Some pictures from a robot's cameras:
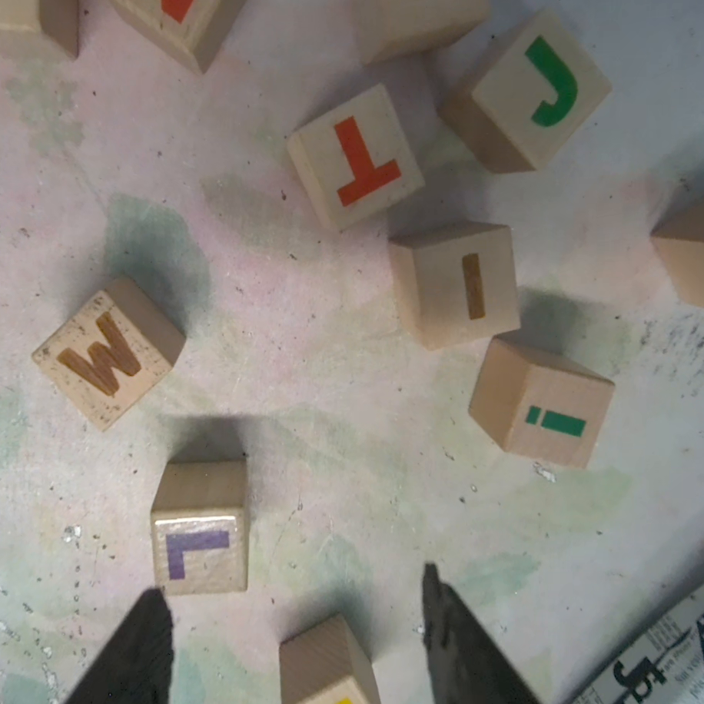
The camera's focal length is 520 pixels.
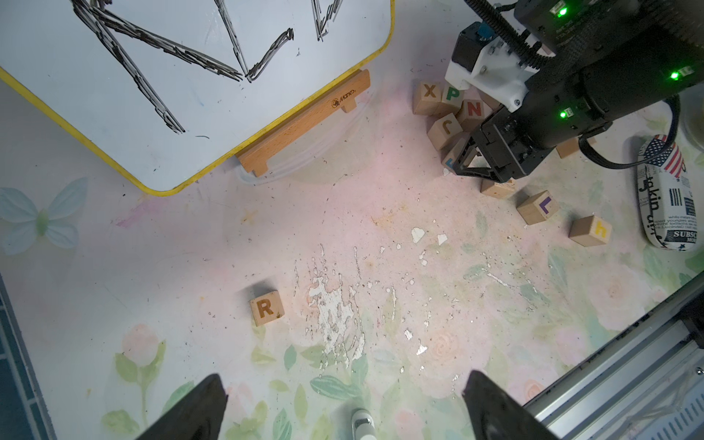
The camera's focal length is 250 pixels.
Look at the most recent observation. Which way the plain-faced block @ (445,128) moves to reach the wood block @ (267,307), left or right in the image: left.
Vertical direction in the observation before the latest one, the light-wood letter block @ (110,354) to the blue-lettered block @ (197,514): down.
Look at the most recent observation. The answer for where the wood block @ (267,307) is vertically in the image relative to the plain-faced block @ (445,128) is down.
